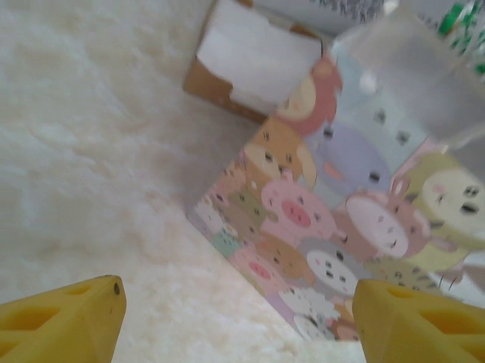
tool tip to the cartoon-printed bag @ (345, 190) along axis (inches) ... 3.8
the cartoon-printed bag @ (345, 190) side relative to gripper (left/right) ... right
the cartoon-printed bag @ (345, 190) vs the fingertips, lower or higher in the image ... higher
